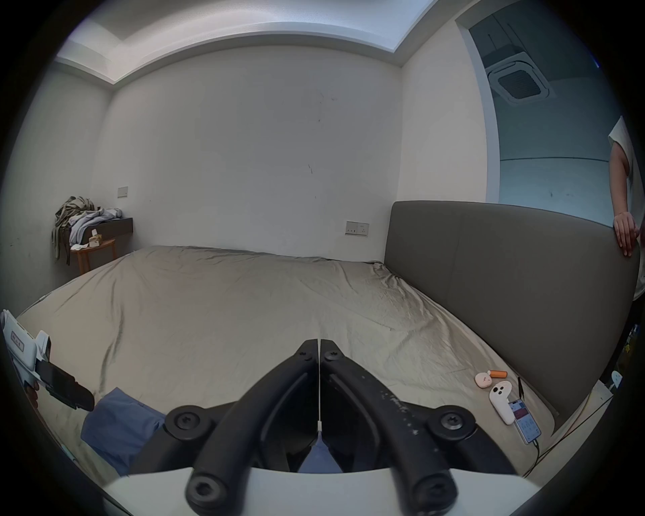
Estimate depth: the grey headboard at column 489, row 279. Answer in mm. Number only. 507
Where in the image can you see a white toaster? Not in the image.
Give the depth of the point at column 454, row 263 relative to the camera. Answer in mm. Number only. 702
Compute the depth of the point at column 384, row 186 in camera coordinates. Answer in mm. Number only. 1349
